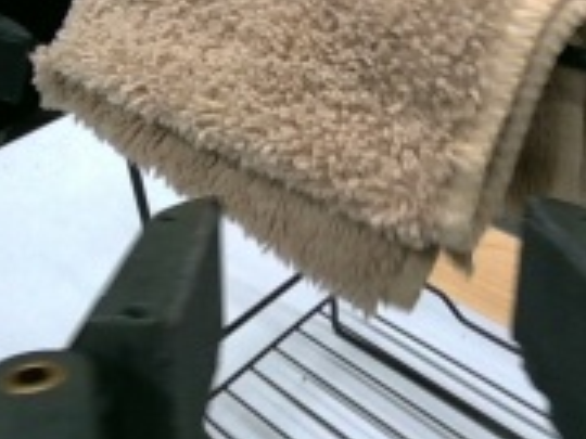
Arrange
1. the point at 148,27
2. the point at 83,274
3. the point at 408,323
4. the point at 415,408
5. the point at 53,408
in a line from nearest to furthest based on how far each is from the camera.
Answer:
the point at 53,408
the point at 148,27
the point at 415,408
the point at 408,323
the point at 83,274

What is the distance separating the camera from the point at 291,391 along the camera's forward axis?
397 mm

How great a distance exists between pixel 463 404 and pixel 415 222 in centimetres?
27.7

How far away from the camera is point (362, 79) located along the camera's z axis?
0.14 metres

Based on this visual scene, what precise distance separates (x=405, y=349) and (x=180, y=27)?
0.29m

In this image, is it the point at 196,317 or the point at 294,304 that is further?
the point at 294,304

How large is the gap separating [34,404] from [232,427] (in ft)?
1.09

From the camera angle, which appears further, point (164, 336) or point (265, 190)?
point (265, 190)

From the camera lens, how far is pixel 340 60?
0.469 feet

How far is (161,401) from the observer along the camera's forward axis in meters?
0.07

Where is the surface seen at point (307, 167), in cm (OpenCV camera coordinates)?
(0.3, -1.0, 14.0)

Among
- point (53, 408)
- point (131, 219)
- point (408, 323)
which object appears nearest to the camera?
point (53, 408)

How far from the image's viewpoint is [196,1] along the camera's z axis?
0.548 ft

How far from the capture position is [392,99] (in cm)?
13.6

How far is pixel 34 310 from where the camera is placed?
462 millimetres

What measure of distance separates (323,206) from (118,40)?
7.4 centimetres

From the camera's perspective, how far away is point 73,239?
51.6 cm

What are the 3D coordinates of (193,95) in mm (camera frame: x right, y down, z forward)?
(-22, -28, 158)

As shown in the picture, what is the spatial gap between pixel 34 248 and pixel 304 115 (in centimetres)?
41.3

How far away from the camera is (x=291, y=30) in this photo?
15.1 cm

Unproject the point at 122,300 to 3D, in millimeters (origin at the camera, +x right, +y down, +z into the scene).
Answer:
(-18, 8, 74)

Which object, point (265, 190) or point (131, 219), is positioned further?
point (131, 219)

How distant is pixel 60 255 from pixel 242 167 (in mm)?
385
